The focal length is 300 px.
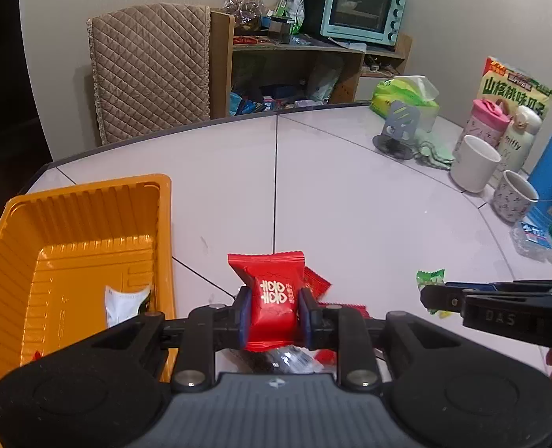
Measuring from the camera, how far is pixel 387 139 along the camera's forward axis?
1.842 ft

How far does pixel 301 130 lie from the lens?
0.543 meters

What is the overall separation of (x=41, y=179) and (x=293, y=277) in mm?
469

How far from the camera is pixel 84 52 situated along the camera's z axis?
851mm

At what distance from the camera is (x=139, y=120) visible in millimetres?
961

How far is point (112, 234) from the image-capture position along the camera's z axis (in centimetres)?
30.9

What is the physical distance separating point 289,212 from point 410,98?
428 millimetres

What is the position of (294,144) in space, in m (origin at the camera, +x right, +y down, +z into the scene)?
(0.033, -0.138, 0.501)

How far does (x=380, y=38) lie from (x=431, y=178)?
40.67 inches

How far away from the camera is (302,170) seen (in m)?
0.450

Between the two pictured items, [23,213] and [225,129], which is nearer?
[23,213]

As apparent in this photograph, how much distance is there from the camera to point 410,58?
3.783 feet

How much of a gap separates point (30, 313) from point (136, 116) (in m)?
0.910

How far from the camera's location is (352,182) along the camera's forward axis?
44.4 centimetres

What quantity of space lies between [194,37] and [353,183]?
837mm

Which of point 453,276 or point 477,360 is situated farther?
point 453,276

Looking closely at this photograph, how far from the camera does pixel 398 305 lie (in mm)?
298

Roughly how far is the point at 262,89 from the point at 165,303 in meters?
1.250

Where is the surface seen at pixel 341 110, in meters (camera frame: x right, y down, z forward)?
(0.153, -0.266, 0.642)

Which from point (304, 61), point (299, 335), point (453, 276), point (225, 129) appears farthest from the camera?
point (304, 61)

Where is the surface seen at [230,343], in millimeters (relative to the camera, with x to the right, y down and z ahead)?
(-16, 43, 98)

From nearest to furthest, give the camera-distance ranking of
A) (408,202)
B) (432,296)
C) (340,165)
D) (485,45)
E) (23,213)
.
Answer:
1. (432,296)
2. (23,213)
3. (408,202)
4. (340,165)
5. (485,45)

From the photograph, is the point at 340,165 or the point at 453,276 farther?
the point at 340,165
